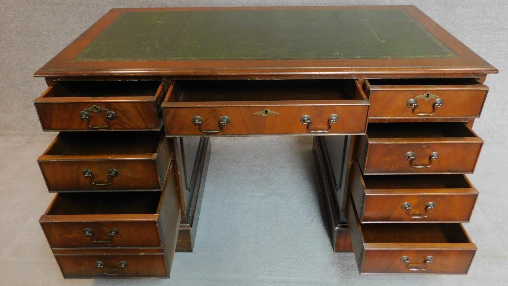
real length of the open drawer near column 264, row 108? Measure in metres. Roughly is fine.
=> ~0.5 m
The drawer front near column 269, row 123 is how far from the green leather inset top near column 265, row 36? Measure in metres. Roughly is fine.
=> ~0.3 m
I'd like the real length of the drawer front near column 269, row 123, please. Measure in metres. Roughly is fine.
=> ~0.5 m
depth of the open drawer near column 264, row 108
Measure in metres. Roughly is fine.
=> ~1.4 m
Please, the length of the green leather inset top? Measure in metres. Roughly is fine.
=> ~1.0 m
